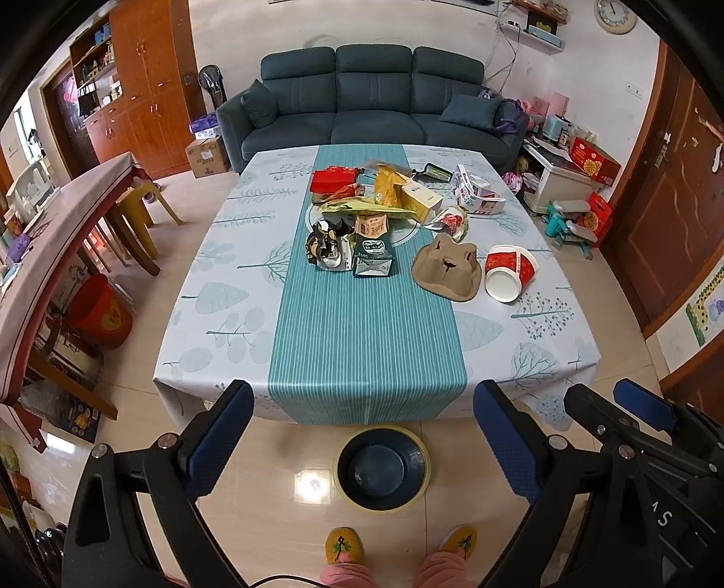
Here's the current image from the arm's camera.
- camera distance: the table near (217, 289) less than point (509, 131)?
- yes
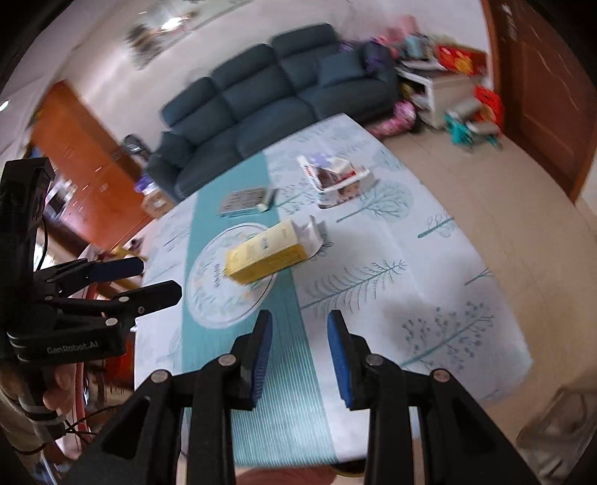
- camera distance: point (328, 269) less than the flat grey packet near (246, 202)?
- yes
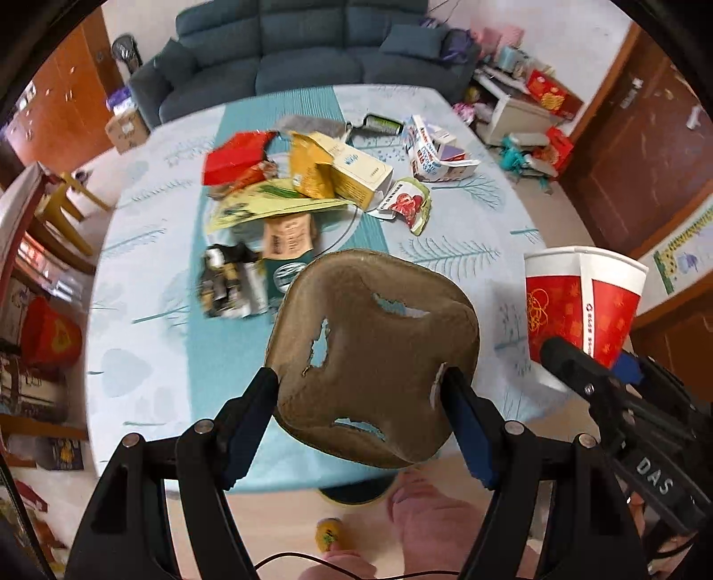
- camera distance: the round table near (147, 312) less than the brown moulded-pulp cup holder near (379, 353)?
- no
